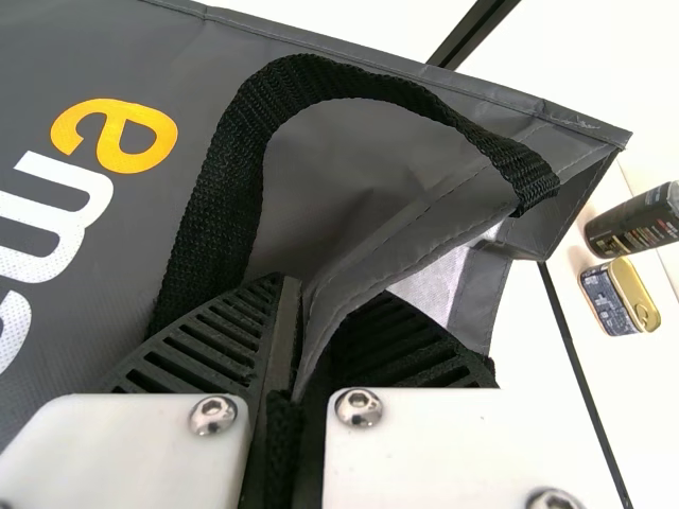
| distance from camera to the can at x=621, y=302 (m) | 0.515 |
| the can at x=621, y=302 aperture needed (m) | 0.069 |
